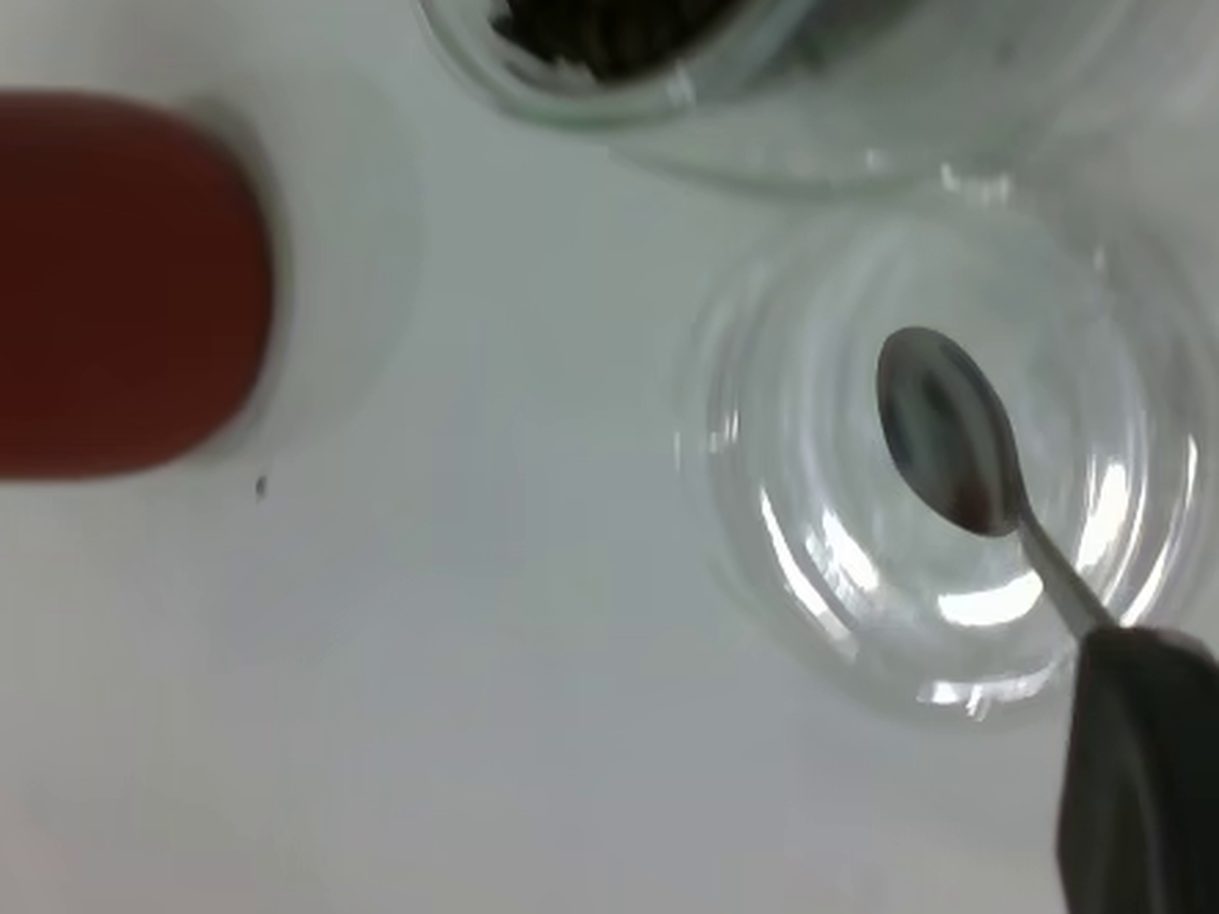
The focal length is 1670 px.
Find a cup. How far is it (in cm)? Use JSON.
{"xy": [17, 284], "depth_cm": 33.9}
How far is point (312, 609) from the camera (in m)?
0.39
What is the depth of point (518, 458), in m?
0.34
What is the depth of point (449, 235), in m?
0.35
